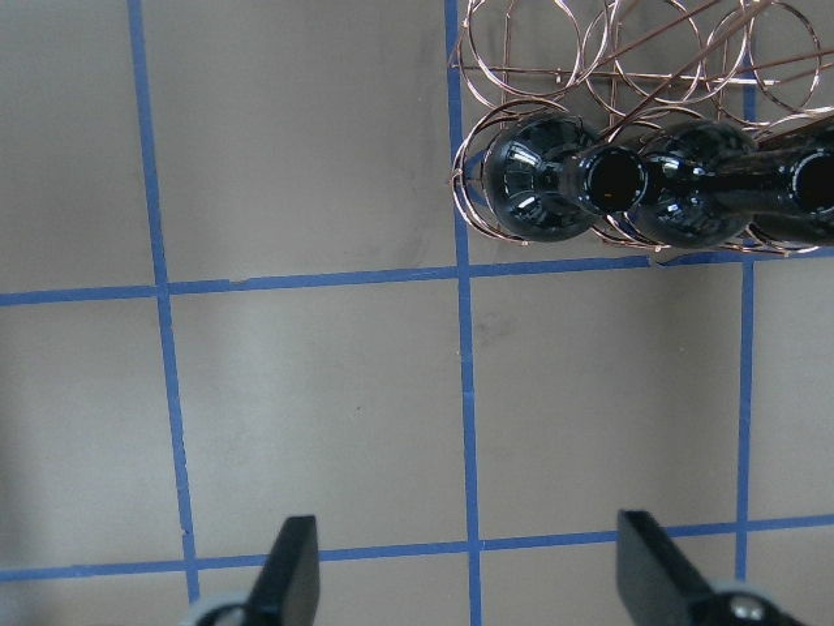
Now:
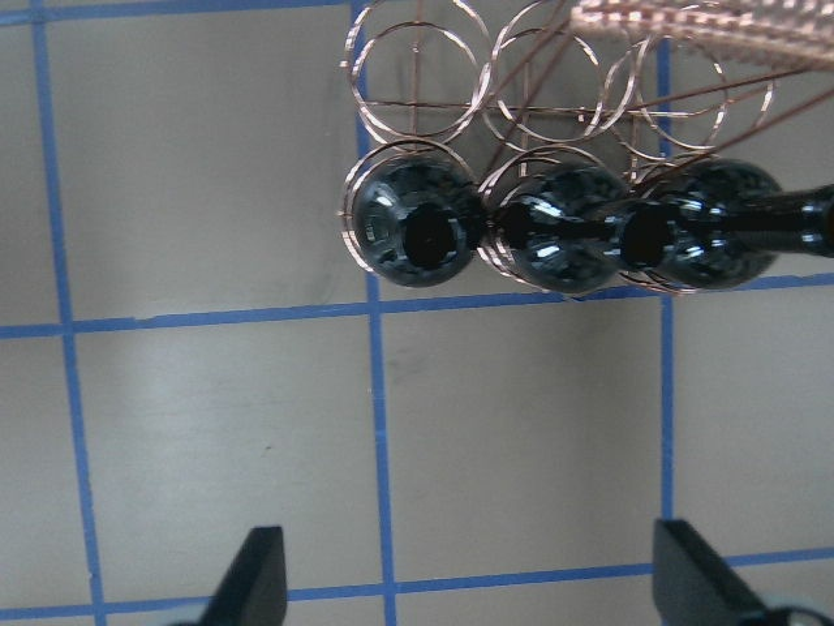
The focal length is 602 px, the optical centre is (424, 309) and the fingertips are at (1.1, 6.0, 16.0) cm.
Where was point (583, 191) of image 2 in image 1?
[717, 146]
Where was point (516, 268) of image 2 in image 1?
[640, 223]
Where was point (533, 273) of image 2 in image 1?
[657, 228]
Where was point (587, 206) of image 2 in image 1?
[721, 161]
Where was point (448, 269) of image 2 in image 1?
[579, 224]
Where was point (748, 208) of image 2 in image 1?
out of view
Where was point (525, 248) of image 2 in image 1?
[655, 203]
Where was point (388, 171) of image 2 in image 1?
[520, 129]
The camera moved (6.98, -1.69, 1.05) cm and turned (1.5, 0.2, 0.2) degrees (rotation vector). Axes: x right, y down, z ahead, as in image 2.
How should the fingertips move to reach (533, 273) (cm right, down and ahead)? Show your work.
Match in image 1: (657, 228)
Lens distortion: small
Corrected for the turn = (657, 228) rotated by (-1.5, -0.2, -0.2) degrees = (654, 243)
Parallax in x = 654 − 533 = 121 px
Pixels from centre = 654 − 424 = 230 px
Depth = (focal length × move right − pixels from centre × move ahead) / parallax = (602 × 6.98 − 230 × 1.05) / 121 = (4201.96 − 241.5) / 121 = 3960.46 / 121 = 32.7 cm
Right of the camera = (x − centre x) × depth / focal length = (533 − 424) × 32.7 / 602 = 5.9 cm
Down from the camera = (y − centre y) × depth / focal length = (273 − 309) × 32.7 / 602 = -2.0 cm
Offset = (right, down, depth) − fingertips = (5.9, -2.0, 32.7) − (1.1, 6.0, 16.0) = (4.8, -8.0, 16.7) cm
Between the fingers? no
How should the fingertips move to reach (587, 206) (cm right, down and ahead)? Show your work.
Match in image 1: (721, 161)
Lens distortion: small
Corrected for the turn = (721, 161) rotated by (-1.5, -0.2, -0.2) degrees = (716, 177)
Parallax in x = 716 − 587 = 129 px
Pixels from centre = 716 − 424 = 292 px
Depth = (focal length × move right − pixels from centre × move ahead) / parallax = (602 × 6.98 − 292 × 1.05) / 129 = (4201.96 − 306.6) / 129 = 3895.36 / 129 = 30.2 cm
Right of the camera = (x − centre x) × depth / focal length = (587 − 424) × 30.2 / 602 = 8.2 cm
Down from the camera = (y − centre y) × depth / focal length = (206 − 309) × 30.2 / 602 = -5.2 cm
Offset = (right, down, depth) − fingertips = (8.2, -5.2, 30.2) − (1.1, 6.0, 16.0) = (7.1, -11.2, 14.2) cm
Between the fingers? no
